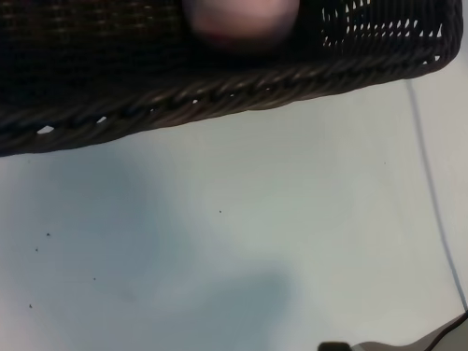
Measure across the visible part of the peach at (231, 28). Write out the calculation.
Physical span ~ 5.8 cm
Endpoints: (191, 28), (291, 28)
Span in pixels = 291 - 191 = 100 px
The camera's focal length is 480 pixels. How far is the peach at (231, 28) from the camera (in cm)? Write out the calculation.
Distance = focal length * physical span / span in pixels = 480 * 5.8 / 100 = 27.8 cm
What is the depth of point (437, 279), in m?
0.41
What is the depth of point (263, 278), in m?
0.32
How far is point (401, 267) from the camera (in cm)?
38.3
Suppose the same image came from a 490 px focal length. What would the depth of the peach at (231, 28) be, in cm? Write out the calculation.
Distance = focal length * physical span / span in pixels = 490 * 5.8 / 100 = 28.4 cm
